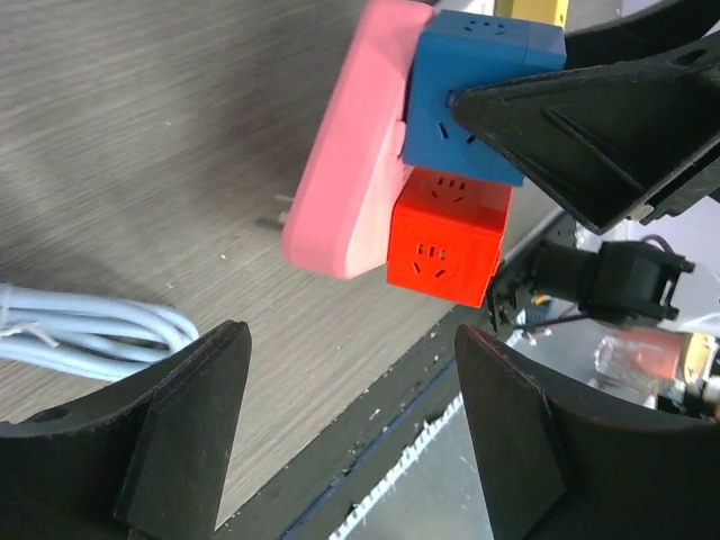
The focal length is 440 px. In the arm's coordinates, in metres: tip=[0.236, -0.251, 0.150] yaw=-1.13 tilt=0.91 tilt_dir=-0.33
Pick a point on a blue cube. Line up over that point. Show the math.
Blue cube: pixel (466, 50)
Where the gripper would land: (188, 255)
Offset right in the picture ~ 0.065 m
Offset up in the picture ~ 0.095 m
Picture right, in the arm's axes = (cos(yaw), sin(yaw)) = (cos(-1.13), sin(-1.13)) = (0.427, -0.904)
Picture up, in the arm's axes = (-sin(yaw), cos(yaw)) = (0.904, 0.427)
Move = offset right * picture right + offset up * picture up = 0.065 * (0.427, -0.904) + 0.095 * (0.904, 0.427) = (0.114, -0.018) m
Target = tip + move = (0.236, -0.251) + (0.114, -0.018) = (0.350, -0.269) m
Length of the move = sqrt(0.114**2 + (-0.018)**2) = 0.115 m
Lined up already (within 0.02 m)? 0.115 >= 0.02, so no
